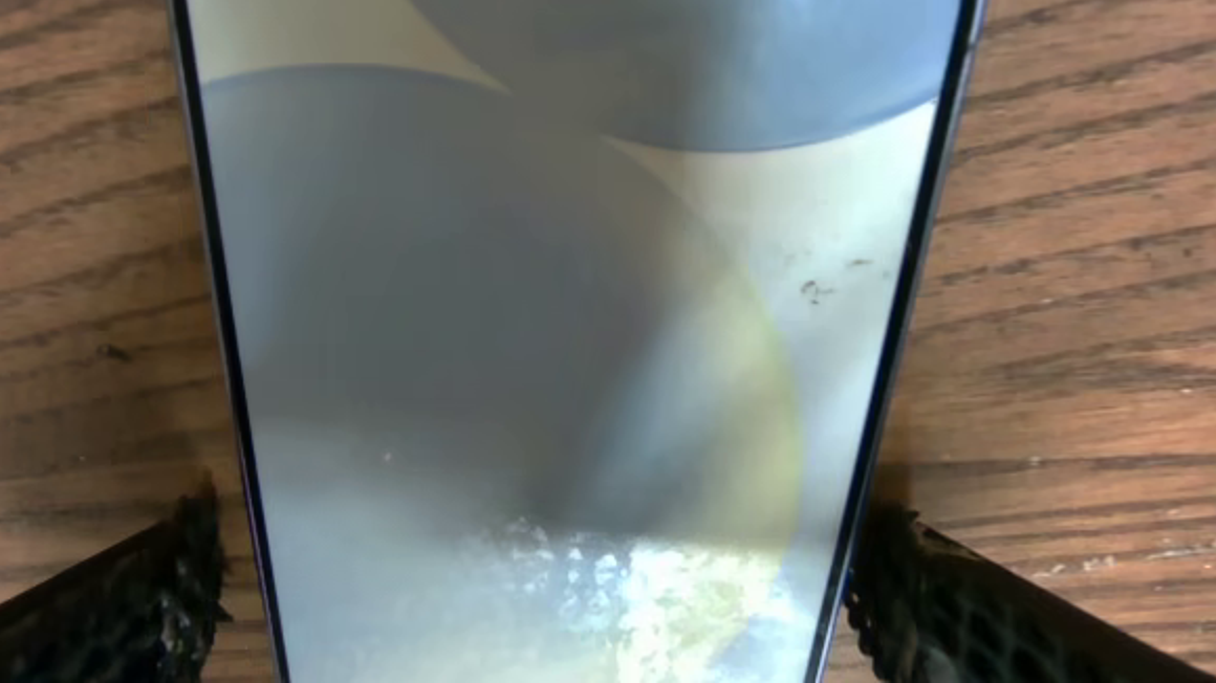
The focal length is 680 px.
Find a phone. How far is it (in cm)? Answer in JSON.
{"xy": [573, 141], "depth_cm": 7.0}
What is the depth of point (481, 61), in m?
0.067
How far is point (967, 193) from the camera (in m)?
0.077
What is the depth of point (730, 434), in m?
0.083
